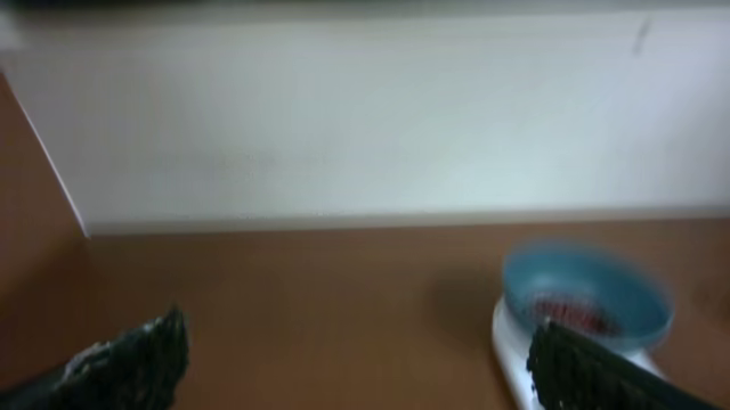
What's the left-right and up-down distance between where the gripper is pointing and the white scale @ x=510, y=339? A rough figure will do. Right: 0.18 m / down: 0.27 m
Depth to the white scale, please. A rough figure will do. 0.45 m
